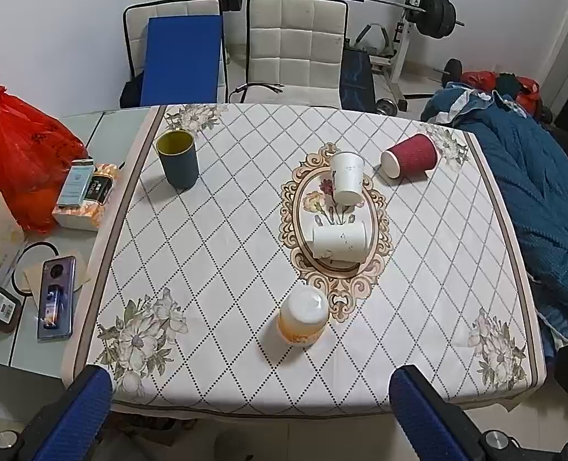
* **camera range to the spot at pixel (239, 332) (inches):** 19.9
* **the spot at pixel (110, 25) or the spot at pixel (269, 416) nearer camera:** spot at pixel (269, 416)
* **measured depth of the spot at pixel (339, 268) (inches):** 23.0
